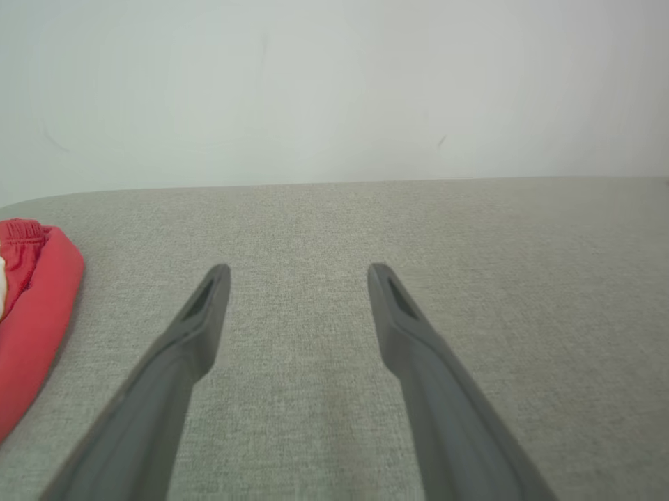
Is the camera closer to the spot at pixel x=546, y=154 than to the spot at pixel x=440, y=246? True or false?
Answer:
False.
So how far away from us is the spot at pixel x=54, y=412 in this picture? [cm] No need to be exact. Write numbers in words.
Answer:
Fourteen centimetres.
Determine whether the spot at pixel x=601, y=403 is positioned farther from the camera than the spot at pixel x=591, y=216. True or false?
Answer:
False.
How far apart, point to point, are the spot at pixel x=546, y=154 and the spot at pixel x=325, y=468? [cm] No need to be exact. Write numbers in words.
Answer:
Sixty-three centimetres.
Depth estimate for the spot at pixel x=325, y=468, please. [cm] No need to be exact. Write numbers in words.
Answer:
Thirteen centimetres.
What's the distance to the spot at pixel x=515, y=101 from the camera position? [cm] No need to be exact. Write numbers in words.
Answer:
Fifty-four centimetres.
